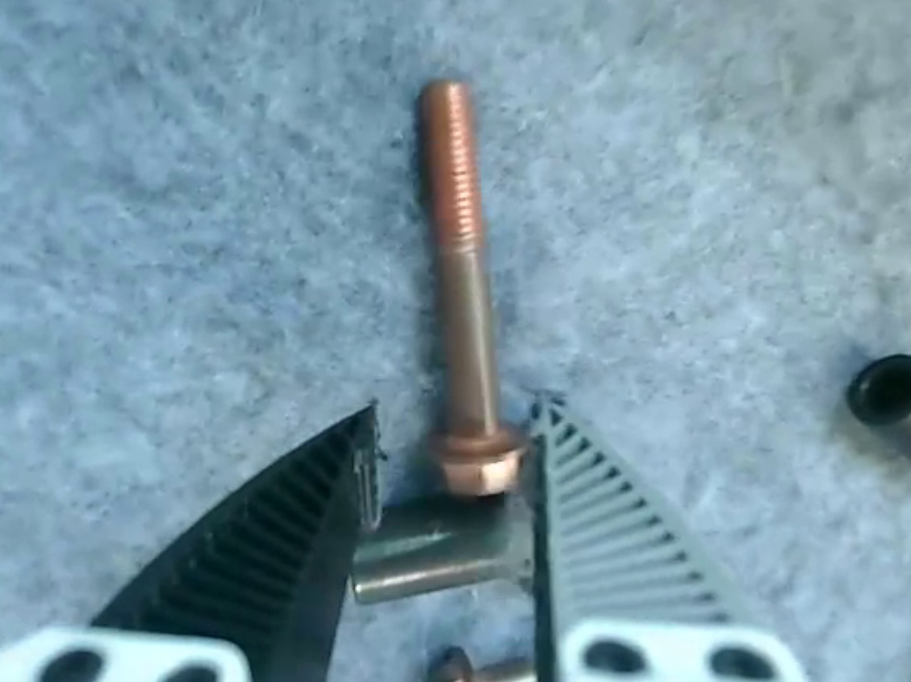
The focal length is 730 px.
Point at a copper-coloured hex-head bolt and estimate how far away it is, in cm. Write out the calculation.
Location: (482, 451)
Edges: (465, 86), (483, 493)
Apparent span = √((483 − 465)² + (493 − 86)²) = 407 px
Physical span ≈ 7.4 cm
Depth = focal length × physical span / apparent span = 730 × 7.4 / 407 = 13.3 cm
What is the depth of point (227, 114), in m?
0.126
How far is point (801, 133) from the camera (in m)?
0.151
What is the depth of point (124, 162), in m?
0.124
